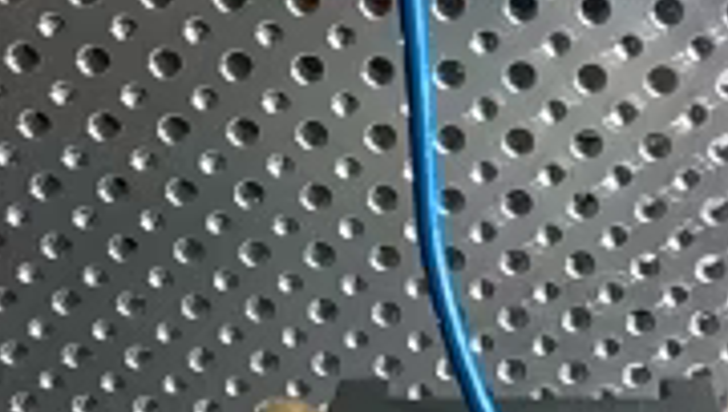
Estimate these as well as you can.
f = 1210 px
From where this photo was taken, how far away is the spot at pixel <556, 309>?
37.3 cm.
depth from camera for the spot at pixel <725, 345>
37.5 cm.
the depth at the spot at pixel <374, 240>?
37.1 cm.
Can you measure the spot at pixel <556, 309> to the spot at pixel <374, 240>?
6.0 cm.
